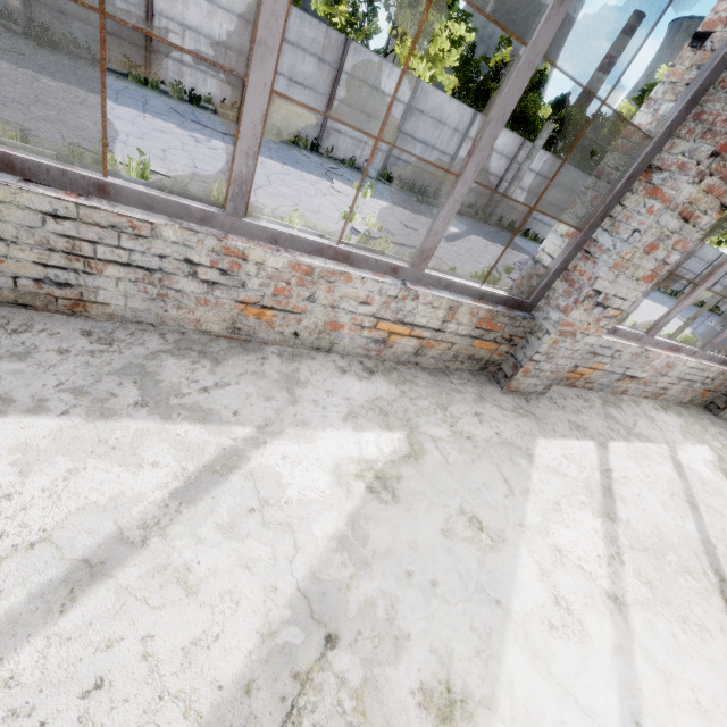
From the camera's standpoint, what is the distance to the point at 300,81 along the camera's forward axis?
13.4m

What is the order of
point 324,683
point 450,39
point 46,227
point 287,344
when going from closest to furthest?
point 324,683 < point 46,227 < point 287,344 < point 450,39

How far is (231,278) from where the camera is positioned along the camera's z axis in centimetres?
223

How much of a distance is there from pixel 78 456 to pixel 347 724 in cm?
149

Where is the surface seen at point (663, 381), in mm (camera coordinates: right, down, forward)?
(3881, 227, 4695)

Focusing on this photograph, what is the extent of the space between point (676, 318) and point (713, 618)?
74.6 ft

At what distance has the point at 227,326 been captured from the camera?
2.46m

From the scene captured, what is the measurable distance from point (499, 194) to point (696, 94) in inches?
716

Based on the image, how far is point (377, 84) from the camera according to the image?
45.9 ft

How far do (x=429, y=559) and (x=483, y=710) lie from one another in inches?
22.9

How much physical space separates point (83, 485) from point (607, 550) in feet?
9.96

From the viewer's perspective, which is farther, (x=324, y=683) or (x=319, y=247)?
(x=319, y=247)

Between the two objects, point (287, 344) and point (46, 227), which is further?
point (287, 344)

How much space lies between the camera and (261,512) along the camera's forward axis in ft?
5.61

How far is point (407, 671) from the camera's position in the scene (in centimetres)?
146

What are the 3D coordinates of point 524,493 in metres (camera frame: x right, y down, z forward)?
(1.12, 0.91, 2.53)

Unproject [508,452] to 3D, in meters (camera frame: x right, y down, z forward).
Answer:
(1.12, 0.69, 2.81)

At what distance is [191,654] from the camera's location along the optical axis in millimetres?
1251

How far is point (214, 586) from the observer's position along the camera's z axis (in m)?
1.42

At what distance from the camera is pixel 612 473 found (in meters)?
3.18

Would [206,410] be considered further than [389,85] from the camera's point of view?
No

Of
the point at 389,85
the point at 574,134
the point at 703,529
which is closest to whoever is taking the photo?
the point at 703,529

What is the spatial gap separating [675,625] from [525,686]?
1.32m
